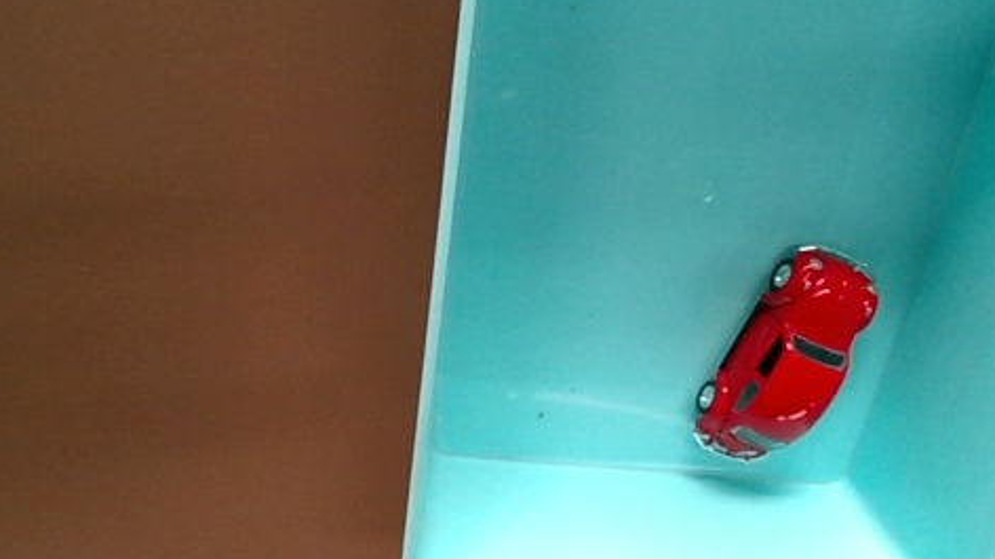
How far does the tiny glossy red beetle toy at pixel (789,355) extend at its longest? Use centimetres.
Probably 10.6 centimetres.
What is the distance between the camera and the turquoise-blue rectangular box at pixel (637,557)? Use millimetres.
It's roughly 365 millimetres from the lens.
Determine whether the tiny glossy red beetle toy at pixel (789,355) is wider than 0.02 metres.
yes
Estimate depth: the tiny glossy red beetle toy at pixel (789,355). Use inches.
Around 14.1 inches.
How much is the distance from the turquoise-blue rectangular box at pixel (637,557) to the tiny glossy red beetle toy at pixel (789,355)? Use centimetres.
Roughly 11.2 centimetres in a straight line.
